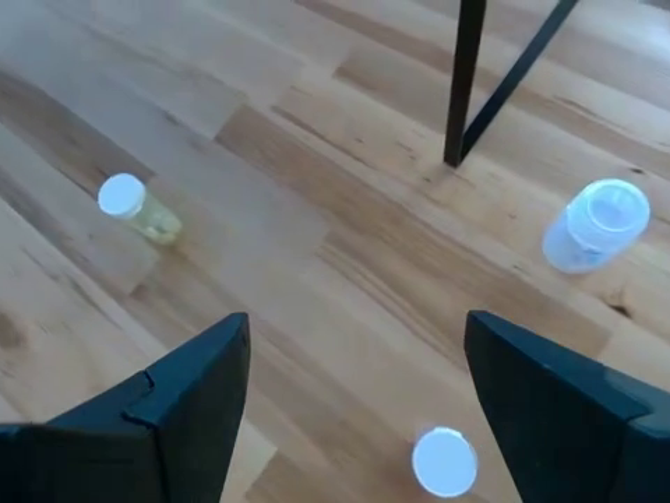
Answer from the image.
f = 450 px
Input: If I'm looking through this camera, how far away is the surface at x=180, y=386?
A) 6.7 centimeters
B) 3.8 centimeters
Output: A
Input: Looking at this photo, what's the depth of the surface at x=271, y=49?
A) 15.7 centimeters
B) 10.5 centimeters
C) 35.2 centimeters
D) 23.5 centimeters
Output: C
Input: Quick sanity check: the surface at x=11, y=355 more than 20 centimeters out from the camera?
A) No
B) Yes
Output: B
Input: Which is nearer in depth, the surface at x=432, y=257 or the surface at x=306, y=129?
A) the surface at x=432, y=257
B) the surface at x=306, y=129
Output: A
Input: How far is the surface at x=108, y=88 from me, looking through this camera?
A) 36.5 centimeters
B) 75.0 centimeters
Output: A
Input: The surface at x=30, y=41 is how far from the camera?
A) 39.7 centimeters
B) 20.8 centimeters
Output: A
